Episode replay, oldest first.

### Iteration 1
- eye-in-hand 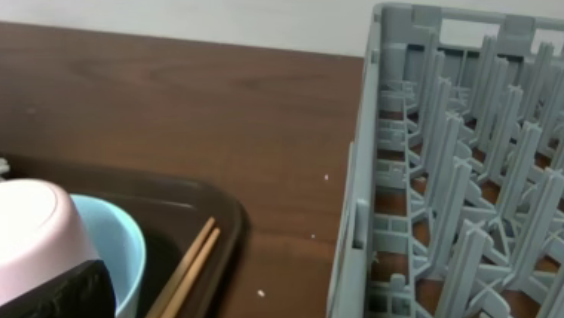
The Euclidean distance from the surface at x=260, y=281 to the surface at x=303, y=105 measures 23.0 cm.
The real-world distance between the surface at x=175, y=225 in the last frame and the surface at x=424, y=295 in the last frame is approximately 17.7 cm.

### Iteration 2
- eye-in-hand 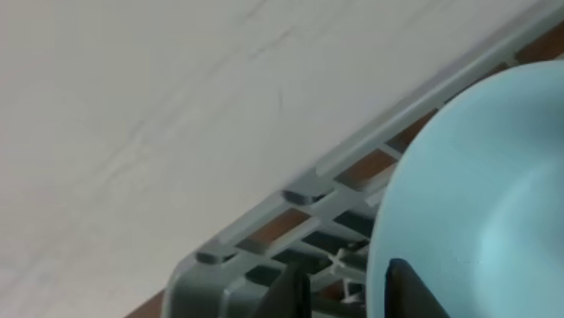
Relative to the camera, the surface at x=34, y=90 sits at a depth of 34.2 cm.
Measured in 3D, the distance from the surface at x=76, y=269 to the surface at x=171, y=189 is 17.6 cm.
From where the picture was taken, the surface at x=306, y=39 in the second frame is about 31.6 cm away.
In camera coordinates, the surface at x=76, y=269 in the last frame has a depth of 53.4 cm.

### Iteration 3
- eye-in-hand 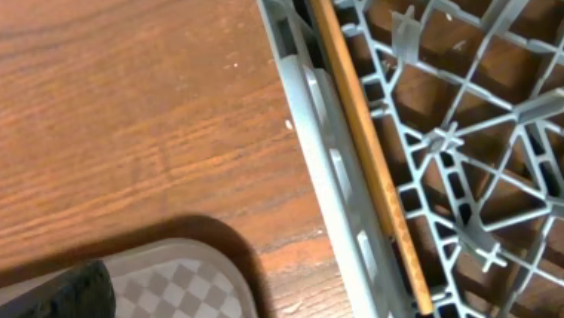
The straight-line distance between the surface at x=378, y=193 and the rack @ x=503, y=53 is 11.4 cm.
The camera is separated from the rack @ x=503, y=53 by 27.2 cm.
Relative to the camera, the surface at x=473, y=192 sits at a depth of 27.0 cm.
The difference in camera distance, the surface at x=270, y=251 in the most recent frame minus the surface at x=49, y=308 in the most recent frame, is 22.8 cm.
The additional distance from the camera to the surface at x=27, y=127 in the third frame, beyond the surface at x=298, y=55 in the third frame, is 14.8 cm.

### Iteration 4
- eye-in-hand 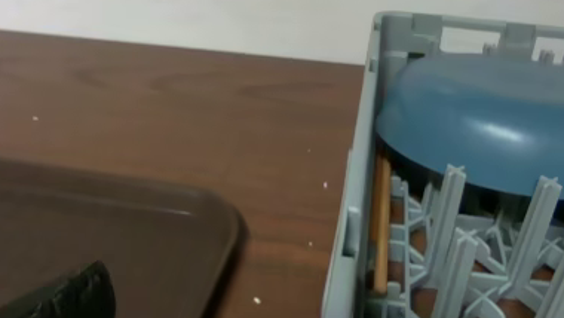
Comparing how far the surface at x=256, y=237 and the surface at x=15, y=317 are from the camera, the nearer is the surface at x=15, y=317.
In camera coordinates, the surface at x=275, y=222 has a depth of 37.0 cm.
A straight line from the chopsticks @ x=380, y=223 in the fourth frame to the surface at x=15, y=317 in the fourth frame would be 27.2 cm long.
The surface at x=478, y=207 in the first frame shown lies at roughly 35.6 cm from the camera.
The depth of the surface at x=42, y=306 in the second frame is 59.6 cm.
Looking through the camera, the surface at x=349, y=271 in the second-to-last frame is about 19.6 cm away.
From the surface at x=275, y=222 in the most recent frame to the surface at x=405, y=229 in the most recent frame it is 9.8 cm.
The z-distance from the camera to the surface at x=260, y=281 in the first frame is 31.6 cm.
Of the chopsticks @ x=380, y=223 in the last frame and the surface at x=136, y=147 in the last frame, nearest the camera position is the chopsticks @ x=380, y=223 in the last frame.
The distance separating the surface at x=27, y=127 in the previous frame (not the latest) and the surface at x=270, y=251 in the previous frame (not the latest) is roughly 19.3 cm.
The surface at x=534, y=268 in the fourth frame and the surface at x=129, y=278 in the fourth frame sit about 25.3 cm from each other.
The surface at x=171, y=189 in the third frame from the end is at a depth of 43.5 cm.
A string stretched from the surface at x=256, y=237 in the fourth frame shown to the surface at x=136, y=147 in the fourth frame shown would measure 16.2 cm.
